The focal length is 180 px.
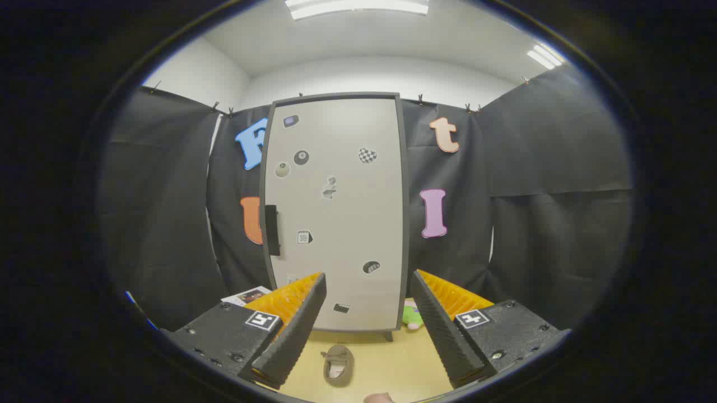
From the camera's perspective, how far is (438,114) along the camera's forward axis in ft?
3.23

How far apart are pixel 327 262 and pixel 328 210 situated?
0.518 feet

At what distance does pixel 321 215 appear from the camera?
0.45 metres

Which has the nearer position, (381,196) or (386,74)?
(381,196)

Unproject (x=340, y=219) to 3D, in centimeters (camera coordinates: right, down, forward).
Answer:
(-5.6, 2.9, 44.8)

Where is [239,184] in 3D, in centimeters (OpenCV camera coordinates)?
(-76.0, -16.8, 93.4)

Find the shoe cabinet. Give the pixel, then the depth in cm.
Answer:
(336, 212), 44.8 cm

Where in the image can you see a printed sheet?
[246,295]

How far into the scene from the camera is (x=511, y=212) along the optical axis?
844 mm

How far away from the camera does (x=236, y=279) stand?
2.966ft

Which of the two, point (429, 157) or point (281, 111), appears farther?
point (429, 157)

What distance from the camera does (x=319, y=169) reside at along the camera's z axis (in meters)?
0.44

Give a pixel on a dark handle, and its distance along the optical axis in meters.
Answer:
(271, 230), 0.439 meters

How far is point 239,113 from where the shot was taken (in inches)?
36.95

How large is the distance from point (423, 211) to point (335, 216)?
70.0 centimetres

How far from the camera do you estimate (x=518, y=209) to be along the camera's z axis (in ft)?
2.61

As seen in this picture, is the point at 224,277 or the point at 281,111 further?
the point at 224,277

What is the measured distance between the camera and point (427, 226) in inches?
39.89

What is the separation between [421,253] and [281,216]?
84.9 centimetres

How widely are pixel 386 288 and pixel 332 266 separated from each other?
0.16 metres
